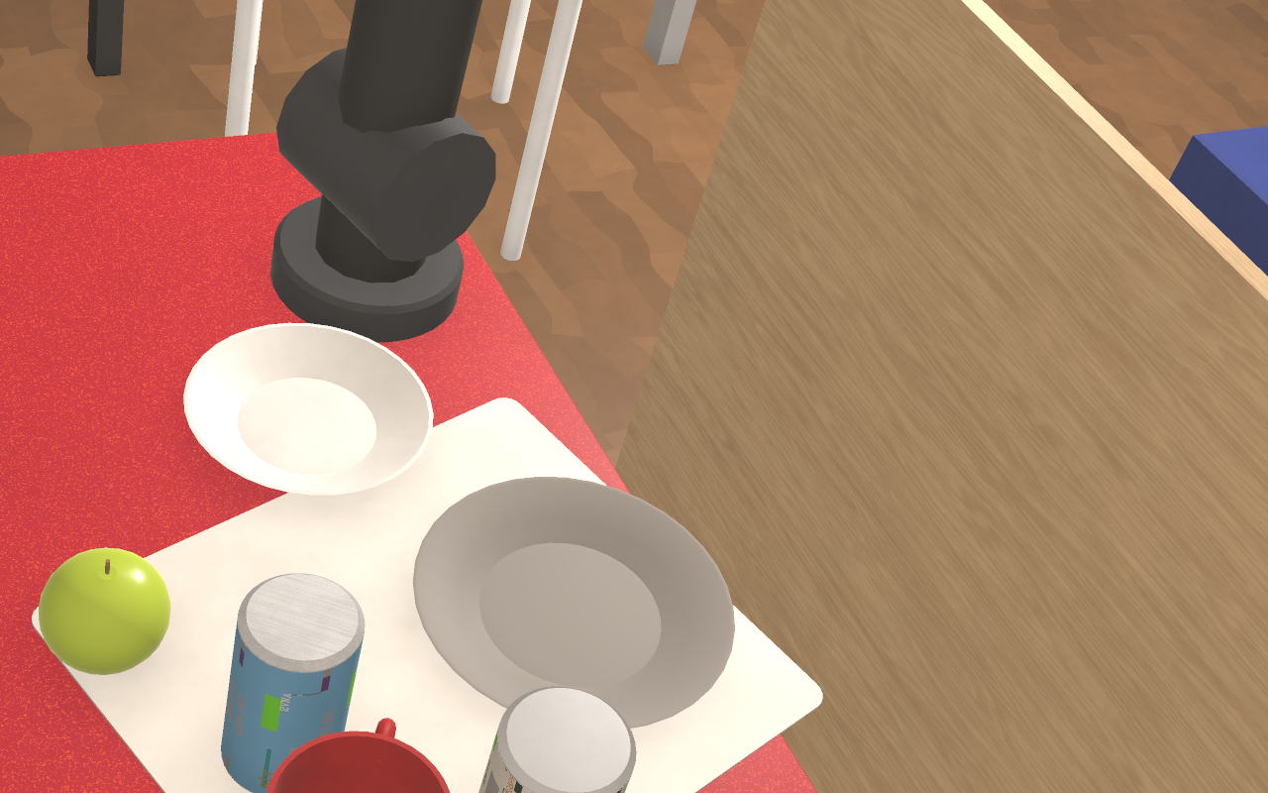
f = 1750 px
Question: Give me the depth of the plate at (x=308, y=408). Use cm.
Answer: 119.7 cm

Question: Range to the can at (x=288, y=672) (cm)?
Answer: 89.5 cm

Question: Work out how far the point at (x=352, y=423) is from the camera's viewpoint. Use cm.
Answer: 119.6 cm

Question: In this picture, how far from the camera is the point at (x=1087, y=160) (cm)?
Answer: 127.2 cm

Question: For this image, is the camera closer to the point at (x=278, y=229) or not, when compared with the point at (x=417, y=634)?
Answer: Nope

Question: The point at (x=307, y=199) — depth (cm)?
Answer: 137.3 cm

